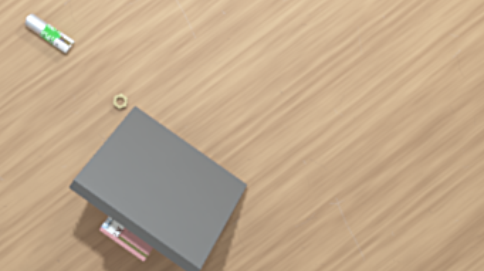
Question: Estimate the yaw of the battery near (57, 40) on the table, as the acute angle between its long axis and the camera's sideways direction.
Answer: 34°.

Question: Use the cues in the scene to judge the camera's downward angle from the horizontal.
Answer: 85°.

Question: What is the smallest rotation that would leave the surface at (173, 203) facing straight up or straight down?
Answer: 48°.

